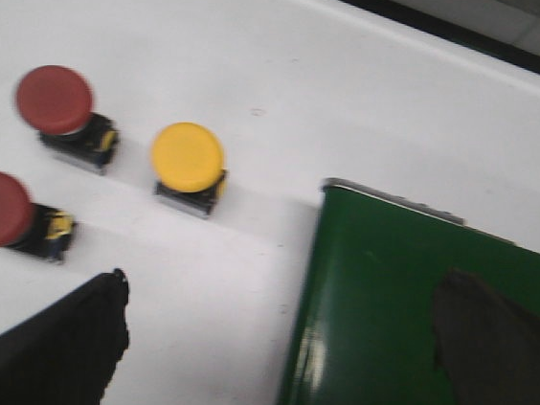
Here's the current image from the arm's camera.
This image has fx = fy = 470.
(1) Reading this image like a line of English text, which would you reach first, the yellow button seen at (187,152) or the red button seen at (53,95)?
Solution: the red button
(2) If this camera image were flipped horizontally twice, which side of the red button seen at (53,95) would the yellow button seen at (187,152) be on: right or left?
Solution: right
